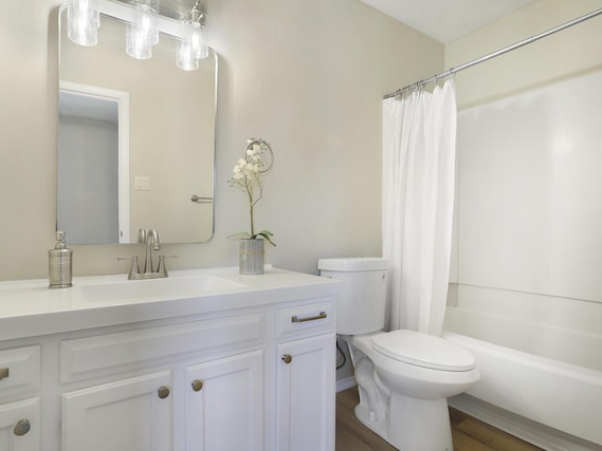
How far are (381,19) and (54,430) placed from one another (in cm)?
268

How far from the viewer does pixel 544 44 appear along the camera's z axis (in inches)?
85.2

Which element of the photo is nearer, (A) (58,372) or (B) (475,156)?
(A) (58,372)

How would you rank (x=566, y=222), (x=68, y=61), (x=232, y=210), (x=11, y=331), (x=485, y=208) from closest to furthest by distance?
(x=11, y=331), (x=68, y=61), (x=232, y=210), (x=566, y=222), (x=485, y=208)

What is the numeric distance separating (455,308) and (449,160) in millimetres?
1232

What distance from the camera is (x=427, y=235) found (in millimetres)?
1947

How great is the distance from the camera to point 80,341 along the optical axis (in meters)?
0.84

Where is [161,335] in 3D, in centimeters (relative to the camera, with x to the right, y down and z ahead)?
(-40, 32, 95)

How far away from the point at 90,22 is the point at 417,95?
1710 millimetres

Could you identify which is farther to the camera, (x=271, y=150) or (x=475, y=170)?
(x=475, y=170)

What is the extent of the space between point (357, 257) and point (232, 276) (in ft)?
3.19

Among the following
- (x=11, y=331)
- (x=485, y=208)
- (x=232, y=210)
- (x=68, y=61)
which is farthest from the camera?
(x=485, y=208)

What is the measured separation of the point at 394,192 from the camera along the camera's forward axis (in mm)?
2180

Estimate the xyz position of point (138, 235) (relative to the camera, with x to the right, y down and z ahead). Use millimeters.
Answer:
(-694, 41, 1398)

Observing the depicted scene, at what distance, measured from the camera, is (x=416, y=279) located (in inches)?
79.4

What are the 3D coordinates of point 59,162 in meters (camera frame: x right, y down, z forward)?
(-0.92, -0.24, 1.24)

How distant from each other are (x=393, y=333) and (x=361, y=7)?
203 centimetres

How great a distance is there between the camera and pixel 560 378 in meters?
1.50

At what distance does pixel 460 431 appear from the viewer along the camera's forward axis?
1.79 m

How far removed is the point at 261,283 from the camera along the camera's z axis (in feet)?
4.23

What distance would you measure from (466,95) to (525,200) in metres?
0.92

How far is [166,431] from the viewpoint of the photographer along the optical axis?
961 mm
